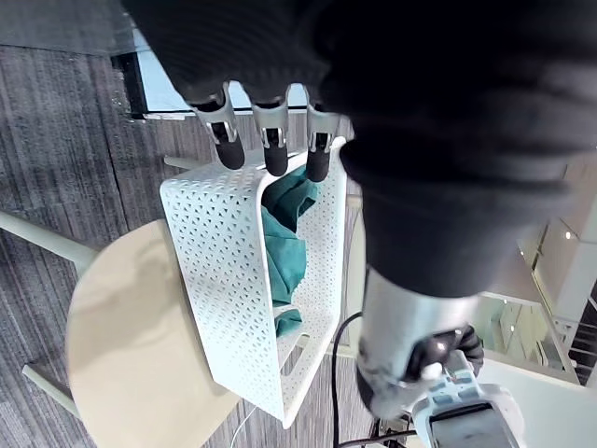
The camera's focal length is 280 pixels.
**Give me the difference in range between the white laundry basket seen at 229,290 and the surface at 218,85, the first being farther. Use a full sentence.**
Behind the surface at 218,85, at a greater camera distance, sits the white laundry basket seen at 229,290, by 242 millimeters.

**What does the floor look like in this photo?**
The floor is dark grey with a streaky, wood-like grain.

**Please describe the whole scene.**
A robot's black and silver gripper reaches in over a white perforated basket holding dark green cloth. The basket is by a pale, rounded stool or table with light legs, on a dark grey wood-look floor. A black cable and white robot parts are visible too, and the view appears turned on its side.

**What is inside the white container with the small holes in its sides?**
Dark green cloth is inside the white container.

